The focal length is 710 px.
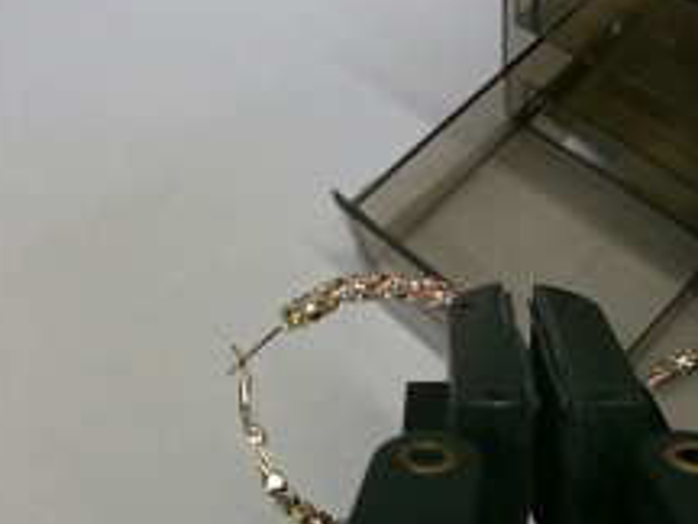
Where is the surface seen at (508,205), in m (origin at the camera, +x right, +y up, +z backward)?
(0.047, 0.016, -0.200)

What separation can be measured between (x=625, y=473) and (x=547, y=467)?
1.1 cm

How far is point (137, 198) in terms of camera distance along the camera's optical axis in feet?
0.761

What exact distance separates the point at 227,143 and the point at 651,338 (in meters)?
0.145

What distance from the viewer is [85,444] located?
0.190 meters

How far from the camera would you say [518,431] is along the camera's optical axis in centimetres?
7.2

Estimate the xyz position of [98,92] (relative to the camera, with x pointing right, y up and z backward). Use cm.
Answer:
(-8.5, 5.9, -26.2)

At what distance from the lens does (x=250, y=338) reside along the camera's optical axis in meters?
0.197

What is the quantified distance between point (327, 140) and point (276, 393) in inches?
3.36

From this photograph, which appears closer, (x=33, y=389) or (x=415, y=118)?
(x=33, y=389)

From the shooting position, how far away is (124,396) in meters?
0.196

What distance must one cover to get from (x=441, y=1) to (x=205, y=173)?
0.104 metres

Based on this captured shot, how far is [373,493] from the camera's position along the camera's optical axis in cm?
6.4

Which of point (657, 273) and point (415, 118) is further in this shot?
point (415, 118)

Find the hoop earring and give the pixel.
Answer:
(324, 295)

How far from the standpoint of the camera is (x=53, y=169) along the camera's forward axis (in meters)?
0.246

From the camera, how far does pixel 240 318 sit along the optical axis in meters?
0.201

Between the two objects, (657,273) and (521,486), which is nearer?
(521,486)
